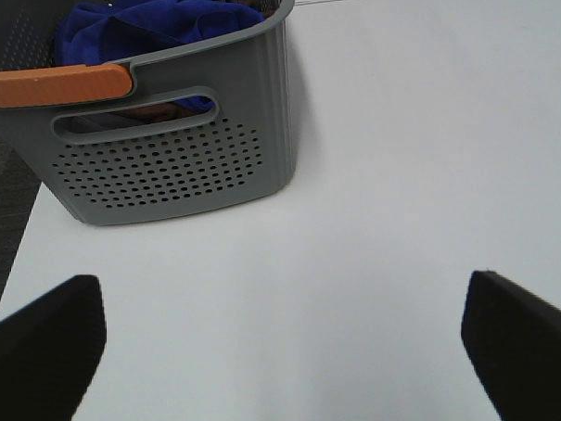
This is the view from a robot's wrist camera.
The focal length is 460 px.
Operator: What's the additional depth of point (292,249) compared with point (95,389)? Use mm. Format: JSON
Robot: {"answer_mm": 57}
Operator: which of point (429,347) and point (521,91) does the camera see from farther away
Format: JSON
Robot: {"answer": "point (521,91)"}
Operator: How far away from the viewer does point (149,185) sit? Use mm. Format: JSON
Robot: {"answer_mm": 403}
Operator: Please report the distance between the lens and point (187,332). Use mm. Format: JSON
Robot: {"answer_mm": 385}
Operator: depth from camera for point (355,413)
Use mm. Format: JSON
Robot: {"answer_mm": 336}
